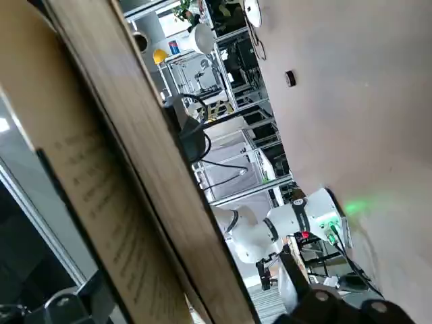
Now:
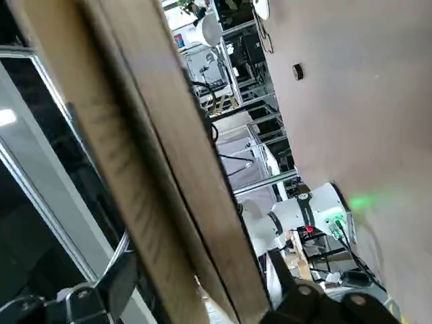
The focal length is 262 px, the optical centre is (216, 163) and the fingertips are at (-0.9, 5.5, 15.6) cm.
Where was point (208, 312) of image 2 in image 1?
[194, 322]
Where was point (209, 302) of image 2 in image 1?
[193, 312]
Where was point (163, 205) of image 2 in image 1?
[143, 220]
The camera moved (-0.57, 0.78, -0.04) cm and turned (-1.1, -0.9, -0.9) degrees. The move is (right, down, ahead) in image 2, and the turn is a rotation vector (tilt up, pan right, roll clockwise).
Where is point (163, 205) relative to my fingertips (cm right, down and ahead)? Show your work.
In image 1: (143, 220)
Lens distortion: small, but the parallax is too slight for a reliable depth
Depth by eye ≈ 15.8 cm
Right of the camera = (x - centre x) · depth / focal length = (163 - 216) · 15.8 / 262 = -3.2 cm
Down from the camera = (y - centre y) · depth / focal length = (205 - 163) · 15.8 / 262 = 2.5 cm
Offset = (right, down, depth) - fingertips = (-3.2, 2.5, 15.8) - (-0.9, 5.5, 15.6) = (-2.3, -3.0, 0.2) cm
Would the fingertips close on that exact spot? no
